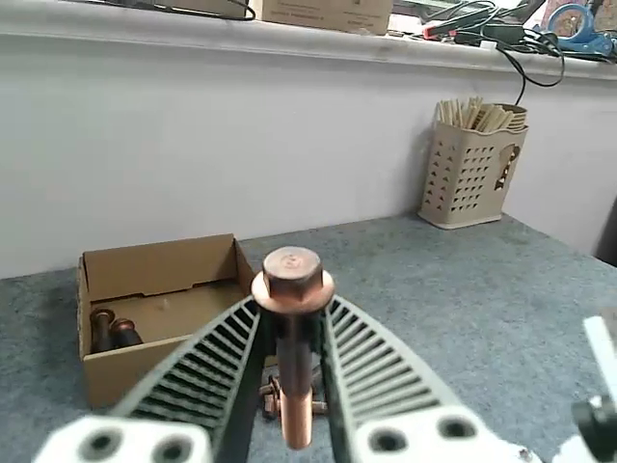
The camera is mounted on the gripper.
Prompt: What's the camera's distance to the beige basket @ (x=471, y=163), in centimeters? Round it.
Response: approximately 65 cm

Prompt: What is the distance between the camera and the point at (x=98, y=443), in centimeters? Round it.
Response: approximately 7 cm

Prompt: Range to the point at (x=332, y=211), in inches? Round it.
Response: approximately 26 in

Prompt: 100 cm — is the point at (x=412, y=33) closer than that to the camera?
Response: yep

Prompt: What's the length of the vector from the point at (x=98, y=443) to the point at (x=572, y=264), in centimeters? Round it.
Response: approximately 69 cm

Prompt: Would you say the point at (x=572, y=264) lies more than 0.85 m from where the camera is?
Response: nope

